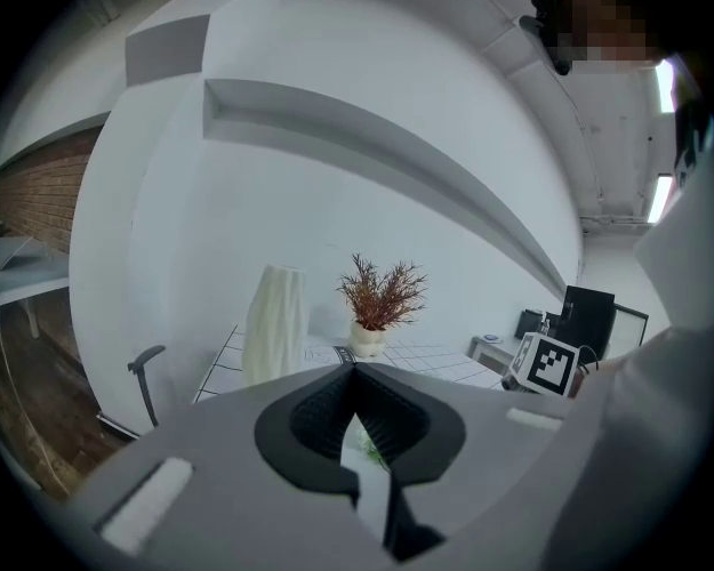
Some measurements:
Q1. Length of the straight line joining the spot at 320,288 and the vase seen at 275,324? Roughly is fine. Use a full sentence.
A1. Going straight from the spot at 320,288 to the vase seen at 275,324 covers 0.46 m.

Q2. How far apart are the spot at 233,284 and the spot at 463,381 in real space, point to point? Roughly is fine. Use a full sentence.
A2. The distance from the spot at 233,284 to the spot at 463,381 is 0.78 m.

Q3. Is the vase seen at 275,324 nearer to the camera than the spot at 320,288, or the other way round? Use a full sentence.
A3. In the depth comparison of the spot at 320,288 and the vase seen at 275,324, the closer one is the vase seen at 275,324.

Q4. Compute the depth of the spot at 233,284 in camera coordinates. Roughly is fine. Use a full sentence.
A4. The spot at 233,284 has a depth from the camera of 0.52 m.

Q5. Depth ordering question: the spot at 470,254 in front of the spot at 463,381 relative to the camera?
A5. no

Q6. Measure the straight-line distance from the spot at 451,336 to the spot at 242,146. Roughly is fine. Use a full sentence.
A6. A string stretched from the spot at 451,336 to the spot at 242,146 would measure 1.31 m.

Q7. What's the depth to the spot at 242,146? Roughly is fine. Use a full sentence.
A7. The camera's distance to the spot at 242,146 comes out to 0.43 m.

Q8. Depth check: which is nearer the camera, the spot at 451,336 or the spot at 377,170? Use a full sentence.
A8. From the camera's viewpoint, the closer of the spot at 451,336 and the spot at 377,170 is the spot at 377,170.

